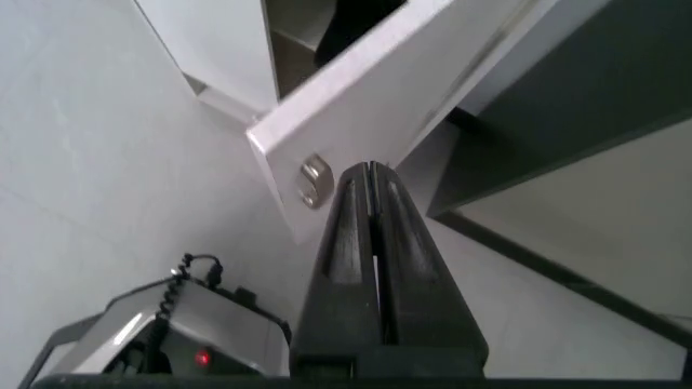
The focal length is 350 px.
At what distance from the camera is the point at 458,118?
1.094 m

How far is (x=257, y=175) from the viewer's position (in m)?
1.014

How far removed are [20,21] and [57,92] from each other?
21.7 centimetres

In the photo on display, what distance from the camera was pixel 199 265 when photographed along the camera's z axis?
96.5cm

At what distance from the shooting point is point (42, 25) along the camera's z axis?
0.949 metres

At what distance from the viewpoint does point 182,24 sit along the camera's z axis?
26.21 inches

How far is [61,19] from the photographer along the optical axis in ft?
3.140

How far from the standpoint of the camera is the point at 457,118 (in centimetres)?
109.7

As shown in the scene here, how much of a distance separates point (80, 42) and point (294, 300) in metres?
0.916

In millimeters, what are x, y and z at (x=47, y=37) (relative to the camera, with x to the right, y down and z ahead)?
(-797, -424, 946)

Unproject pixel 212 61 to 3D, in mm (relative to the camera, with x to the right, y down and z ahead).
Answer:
(-279, -286, 753)

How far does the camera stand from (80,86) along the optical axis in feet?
3.132

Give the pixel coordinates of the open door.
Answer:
[368,97]
